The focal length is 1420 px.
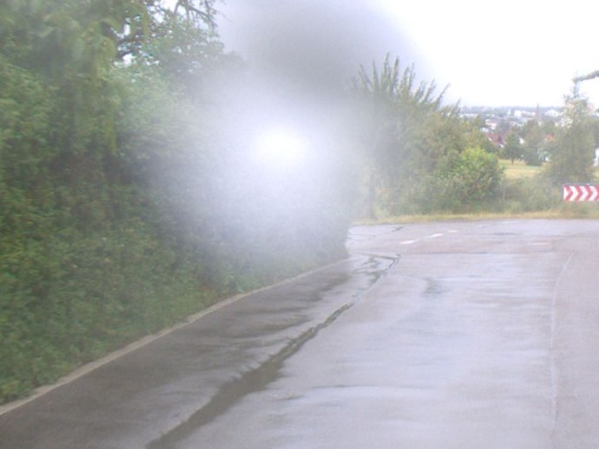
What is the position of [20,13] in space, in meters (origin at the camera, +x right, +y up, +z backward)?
(-1.68, 1.23, -8.84)

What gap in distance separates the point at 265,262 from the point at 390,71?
52317 millimetres

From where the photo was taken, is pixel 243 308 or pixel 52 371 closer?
pixel 52 371

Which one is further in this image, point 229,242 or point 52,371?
point 229,242

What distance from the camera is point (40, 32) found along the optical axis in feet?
29.4

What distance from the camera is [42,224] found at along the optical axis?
369 inches

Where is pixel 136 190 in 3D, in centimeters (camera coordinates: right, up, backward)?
(-129, 26, -1157)

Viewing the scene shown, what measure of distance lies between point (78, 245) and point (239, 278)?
251 inches

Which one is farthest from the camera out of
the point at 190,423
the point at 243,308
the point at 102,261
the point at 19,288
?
the point at 243,308

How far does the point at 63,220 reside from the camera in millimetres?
9866

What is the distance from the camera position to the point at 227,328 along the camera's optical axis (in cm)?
1262

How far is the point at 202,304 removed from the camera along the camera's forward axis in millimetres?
14227

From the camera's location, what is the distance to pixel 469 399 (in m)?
9.38

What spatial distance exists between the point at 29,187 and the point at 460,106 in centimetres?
6216

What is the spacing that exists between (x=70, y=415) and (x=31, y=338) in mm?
1129

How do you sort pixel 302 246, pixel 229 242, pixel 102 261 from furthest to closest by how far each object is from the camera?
pixel 302 246 → pixel 229 242 → pixel 102 261

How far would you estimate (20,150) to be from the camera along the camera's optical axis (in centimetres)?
885

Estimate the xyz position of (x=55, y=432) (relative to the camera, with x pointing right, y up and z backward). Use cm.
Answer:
(-129, -106, -791)

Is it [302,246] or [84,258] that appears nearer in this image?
[84,258]

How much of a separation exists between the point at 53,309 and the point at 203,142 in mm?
4247

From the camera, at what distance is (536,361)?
11.0m

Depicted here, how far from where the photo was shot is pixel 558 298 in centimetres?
1626

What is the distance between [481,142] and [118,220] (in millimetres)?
50804
